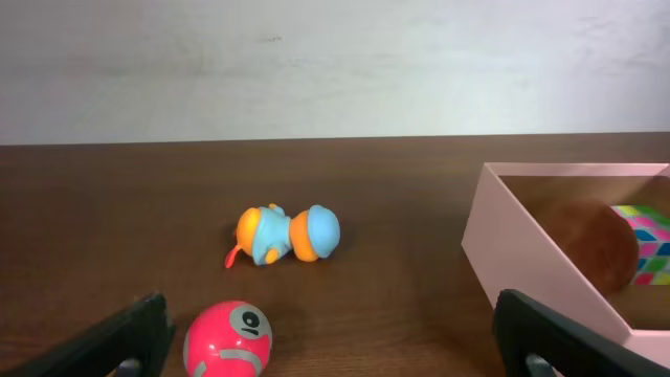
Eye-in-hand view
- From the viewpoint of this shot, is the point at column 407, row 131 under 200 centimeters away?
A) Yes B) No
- A
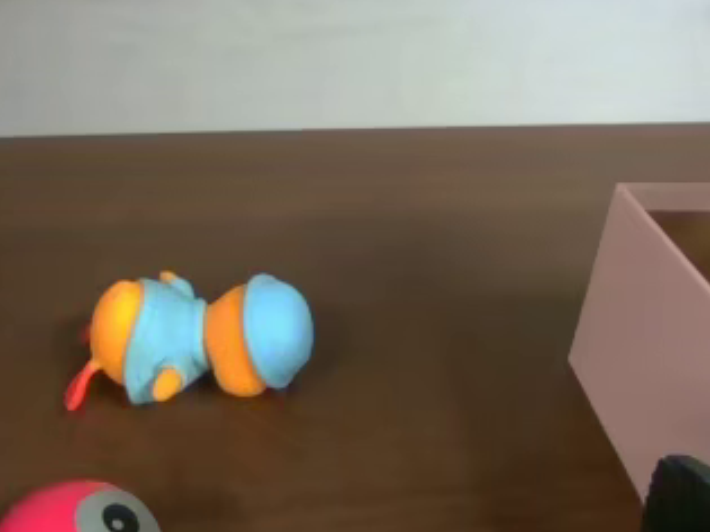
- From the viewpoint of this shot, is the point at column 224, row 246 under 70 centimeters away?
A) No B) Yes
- B
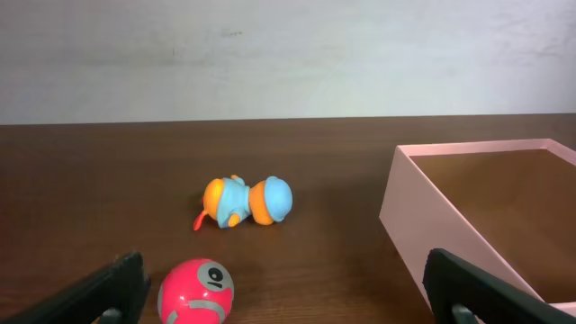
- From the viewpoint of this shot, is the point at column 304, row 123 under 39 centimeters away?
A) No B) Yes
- A
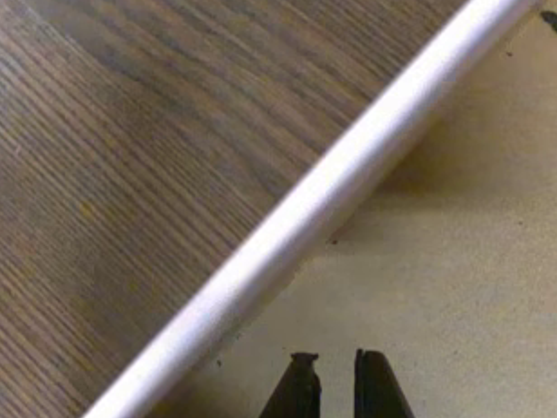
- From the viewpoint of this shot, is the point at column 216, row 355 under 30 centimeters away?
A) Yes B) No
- A
